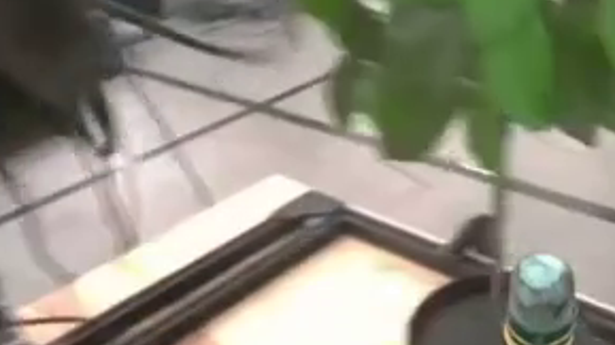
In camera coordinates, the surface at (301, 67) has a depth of 4.1 m.
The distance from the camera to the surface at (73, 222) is 2.9 m.
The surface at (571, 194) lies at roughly 2.5 m from the camera.
